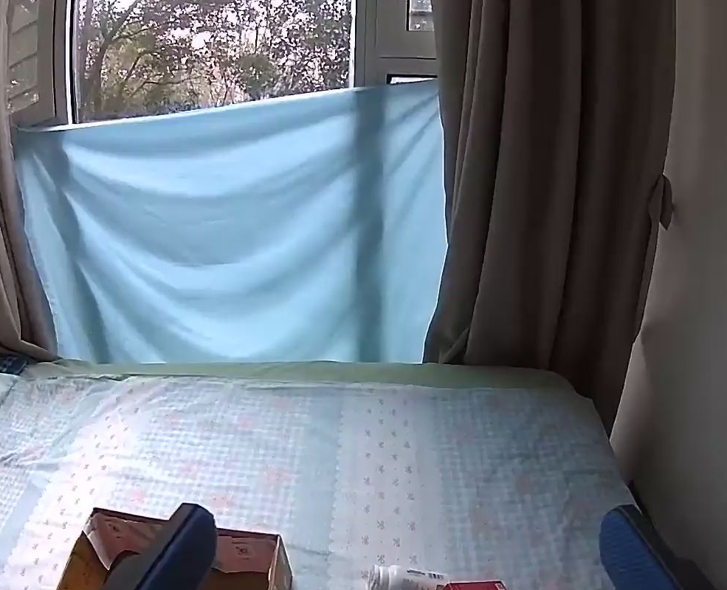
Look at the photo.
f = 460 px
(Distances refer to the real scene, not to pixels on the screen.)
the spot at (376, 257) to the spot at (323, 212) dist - 0.178 meters.
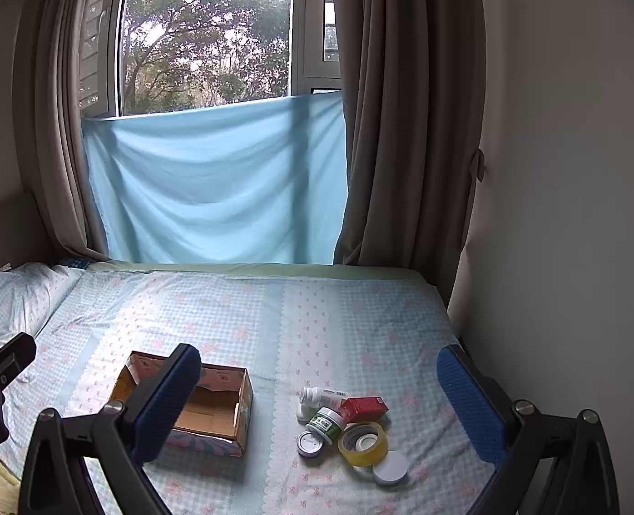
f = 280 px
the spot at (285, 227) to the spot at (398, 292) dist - 0.573 meters.
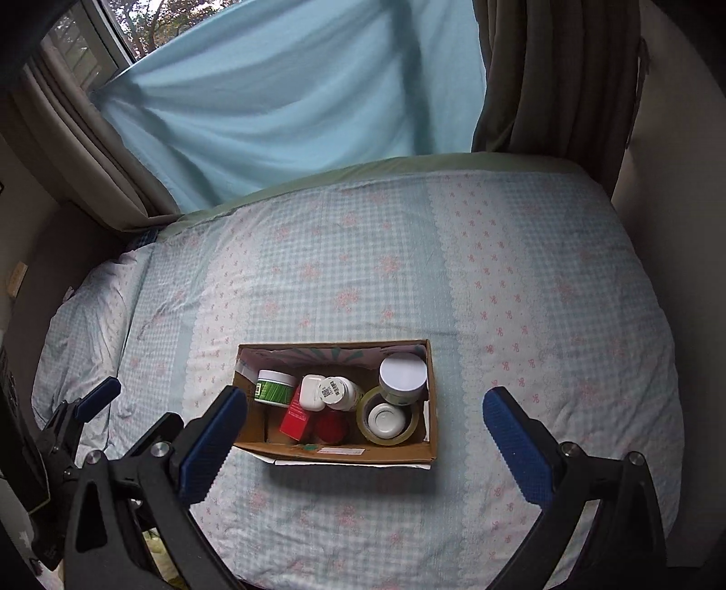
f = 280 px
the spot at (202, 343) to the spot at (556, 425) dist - 0.752 meters.
